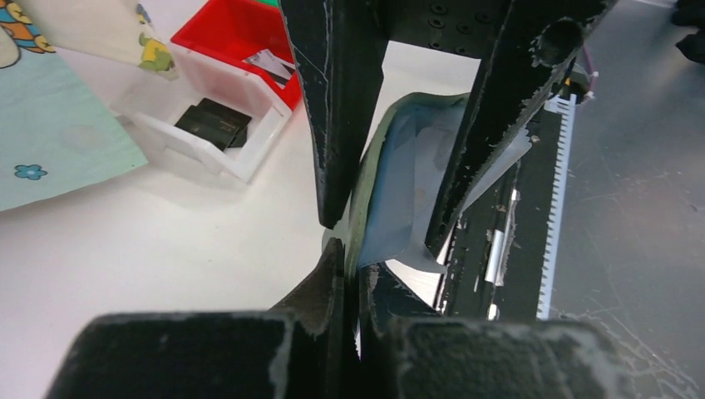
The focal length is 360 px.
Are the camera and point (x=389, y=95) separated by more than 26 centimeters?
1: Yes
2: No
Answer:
1
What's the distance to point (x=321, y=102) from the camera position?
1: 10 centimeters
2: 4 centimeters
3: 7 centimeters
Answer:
1
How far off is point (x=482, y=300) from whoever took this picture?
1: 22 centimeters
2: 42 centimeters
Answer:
2
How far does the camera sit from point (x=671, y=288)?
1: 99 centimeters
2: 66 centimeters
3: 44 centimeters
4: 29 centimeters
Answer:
3
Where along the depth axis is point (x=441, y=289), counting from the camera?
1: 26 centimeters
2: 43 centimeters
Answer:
2
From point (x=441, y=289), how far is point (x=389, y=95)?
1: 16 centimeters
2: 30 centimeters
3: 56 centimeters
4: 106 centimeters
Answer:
2
